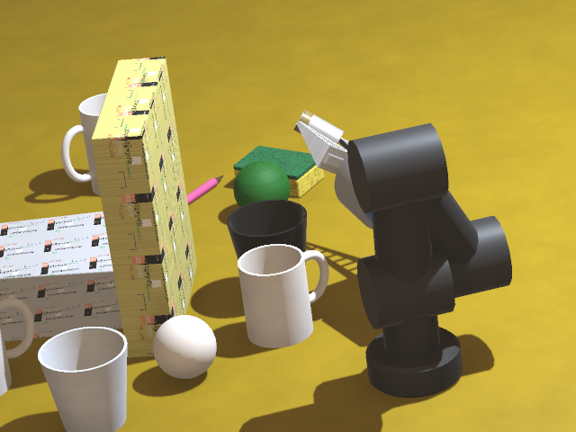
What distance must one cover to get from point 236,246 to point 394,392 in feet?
0.951

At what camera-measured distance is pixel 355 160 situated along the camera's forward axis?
245.0cm

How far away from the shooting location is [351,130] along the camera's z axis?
3143 mm

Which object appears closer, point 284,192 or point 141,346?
point 141,346

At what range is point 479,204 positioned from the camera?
2.917m

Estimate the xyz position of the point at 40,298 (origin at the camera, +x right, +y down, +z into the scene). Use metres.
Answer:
(-0.279, 0.093, 2.837)

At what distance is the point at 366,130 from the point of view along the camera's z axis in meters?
3.138

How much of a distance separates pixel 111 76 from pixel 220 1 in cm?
26.9

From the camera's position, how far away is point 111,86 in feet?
8.824

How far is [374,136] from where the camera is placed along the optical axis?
244.8 centimetres

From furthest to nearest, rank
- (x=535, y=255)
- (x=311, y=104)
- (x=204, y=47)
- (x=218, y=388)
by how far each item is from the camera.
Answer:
1. (x=204, y=47)
2. (x=311, y=104)
3. (x=535, y=255)
4. (x=218, y=388)

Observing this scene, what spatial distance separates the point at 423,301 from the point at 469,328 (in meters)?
0.165

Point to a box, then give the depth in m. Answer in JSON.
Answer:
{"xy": [144, 201], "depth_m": 2.603}

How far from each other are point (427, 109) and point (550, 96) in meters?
0.156

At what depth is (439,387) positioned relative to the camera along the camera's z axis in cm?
254.5

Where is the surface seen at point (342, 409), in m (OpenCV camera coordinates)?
(0.055, 0.195, 2.545)

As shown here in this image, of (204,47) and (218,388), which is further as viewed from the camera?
(204,47)

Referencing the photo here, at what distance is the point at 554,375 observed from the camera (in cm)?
255.5

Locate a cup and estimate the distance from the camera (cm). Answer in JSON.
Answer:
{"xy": [87, 378], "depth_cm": 250.7}
